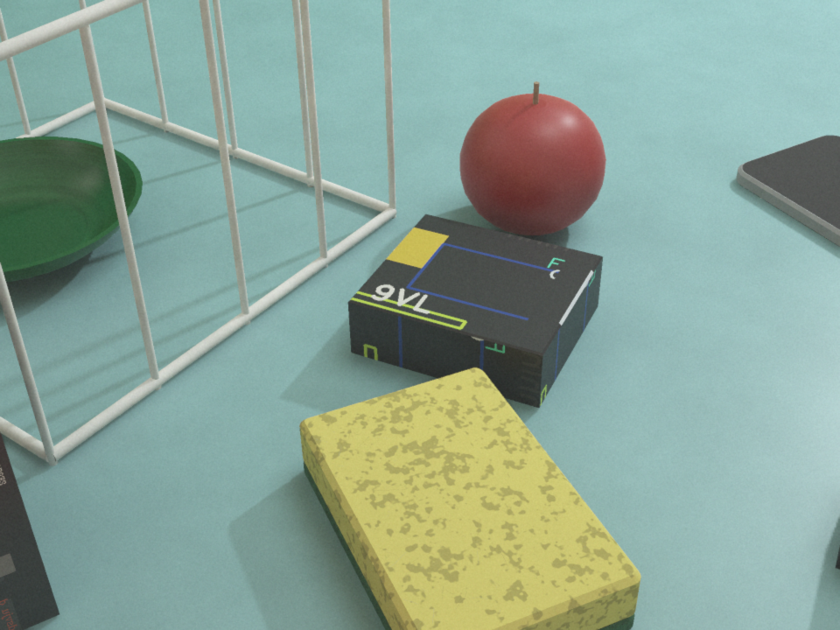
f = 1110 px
Looking through the camera, the sponge at (463,514) is about 357mm away.
For the box at (477,306) versus the point at (84,258), closer to the camera is the box at (477,306).
The difference in camera distance, the point at (296,147) minus the point at (539,126), is 113mm.
